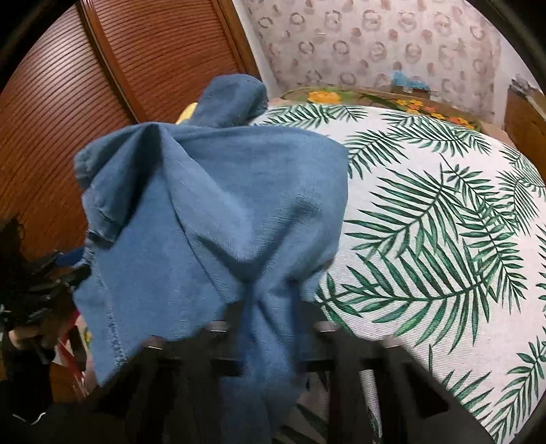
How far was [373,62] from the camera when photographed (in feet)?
4.09

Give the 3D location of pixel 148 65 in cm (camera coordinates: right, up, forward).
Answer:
(-44.2, 63.2, 56.6)

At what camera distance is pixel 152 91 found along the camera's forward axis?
628 mm

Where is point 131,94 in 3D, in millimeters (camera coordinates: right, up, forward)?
(-476, 493, 563)

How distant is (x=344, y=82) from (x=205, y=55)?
51.51 inches

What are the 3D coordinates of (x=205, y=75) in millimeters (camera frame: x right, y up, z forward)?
(-282, 723, 806)

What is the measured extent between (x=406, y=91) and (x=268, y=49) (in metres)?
1.24

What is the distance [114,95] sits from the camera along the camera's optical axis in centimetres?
52.2

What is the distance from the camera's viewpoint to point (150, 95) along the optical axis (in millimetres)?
627

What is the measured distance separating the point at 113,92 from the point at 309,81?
171.6 cm

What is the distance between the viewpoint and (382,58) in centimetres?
117.5

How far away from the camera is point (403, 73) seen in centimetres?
118.0

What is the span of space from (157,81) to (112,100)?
0.20 metres

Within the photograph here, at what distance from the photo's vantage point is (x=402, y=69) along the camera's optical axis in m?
1.15

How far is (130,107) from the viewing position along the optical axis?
0.59m

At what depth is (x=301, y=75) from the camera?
1.65 m
